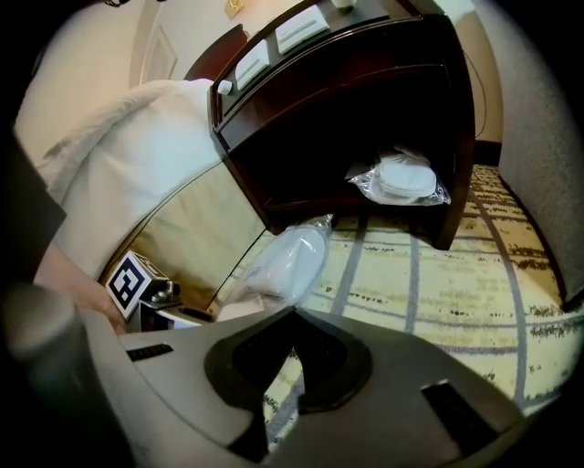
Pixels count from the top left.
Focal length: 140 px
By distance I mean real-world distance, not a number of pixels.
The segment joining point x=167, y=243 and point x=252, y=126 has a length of 0.333 metres.
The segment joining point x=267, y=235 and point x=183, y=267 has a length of 0.301 metres.
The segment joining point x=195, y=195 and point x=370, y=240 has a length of 0.457 metres.
